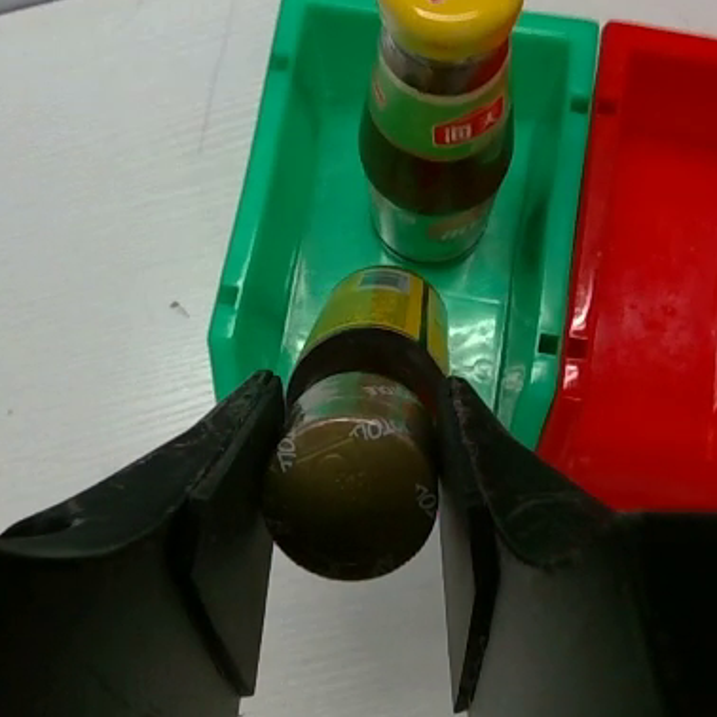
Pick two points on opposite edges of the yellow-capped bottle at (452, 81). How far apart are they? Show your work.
Physical span ≈ 3.5 cm
Endpoints: (373, 75), (509, 87)
Apparent span = √((509 - 373)² + (87 - 75)²) = 137 px
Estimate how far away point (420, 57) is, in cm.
16.8
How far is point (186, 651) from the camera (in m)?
0.081
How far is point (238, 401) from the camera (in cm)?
12.5
